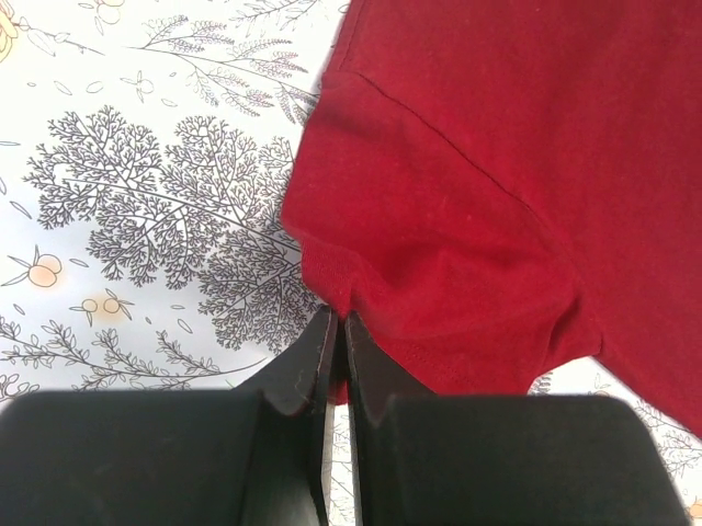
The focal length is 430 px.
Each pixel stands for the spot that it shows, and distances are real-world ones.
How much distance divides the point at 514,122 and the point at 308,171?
11.0 centimetres

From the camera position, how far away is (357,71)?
19.5 centimetres

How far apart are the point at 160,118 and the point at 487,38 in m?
0.158

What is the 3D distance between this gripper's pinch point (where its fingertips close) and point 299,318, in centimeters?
6.6

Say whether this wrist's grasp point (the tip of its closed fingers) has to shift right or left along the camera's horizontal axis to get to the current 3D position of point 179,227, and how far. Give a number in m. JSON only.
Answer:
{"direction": "left", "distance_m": 0.072}

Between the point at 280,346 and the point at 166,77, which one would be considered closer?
the point at 166,77

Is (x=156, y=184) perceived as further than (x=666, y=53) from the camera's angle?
No

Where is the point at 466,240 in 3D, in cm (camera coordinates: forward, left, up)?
(22.3, -6.5, 1.4)

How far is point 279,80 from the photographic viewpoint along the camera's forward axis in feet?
0.627

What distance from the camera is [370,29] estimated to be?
0.195 metres

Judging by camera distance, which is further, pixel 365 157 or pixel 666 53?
pixel 666 53

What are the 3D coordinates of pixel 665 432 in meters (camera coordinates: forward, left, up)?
(0.279, -0.212, -0.109)

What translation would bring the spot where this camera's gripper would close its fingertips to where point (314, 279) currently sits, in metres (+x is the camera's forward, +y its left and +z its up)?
(0.045, 0.011, 0.012)

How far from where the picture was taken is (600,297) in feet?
0.812

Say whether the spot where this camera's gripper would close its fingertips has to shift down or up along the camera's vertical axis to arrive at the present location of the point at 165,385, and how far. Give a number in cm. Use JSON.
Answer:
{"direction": "down", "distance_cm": 3.8}

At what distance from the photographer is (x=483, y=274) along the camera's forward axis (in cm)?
22.0

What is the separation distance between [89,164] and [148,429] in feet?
0.602

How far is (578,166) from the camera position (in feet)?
0.759

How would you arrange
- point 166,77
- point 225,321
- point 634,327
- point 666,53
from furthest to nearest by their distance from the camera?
point 634,327, point 666,53, point 225,321, point 166,77

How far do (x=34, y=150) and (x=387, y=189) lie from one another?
6.05 inches

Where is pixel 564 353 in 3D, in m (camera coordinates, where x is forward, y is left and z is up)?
(0.242, -0.126, -0.049)

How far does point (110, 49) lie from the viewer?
0.574ft

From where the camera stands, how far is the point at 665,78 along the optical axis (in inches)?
9.12

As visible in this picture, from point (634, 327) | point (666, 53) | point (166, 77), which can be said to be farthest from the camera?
point (634, 327)

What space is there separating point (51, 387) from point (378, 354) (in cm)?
17.2

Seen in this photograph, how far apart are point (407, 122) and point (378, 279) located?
7.6cm

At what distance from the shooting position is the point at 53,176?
0.585 ft
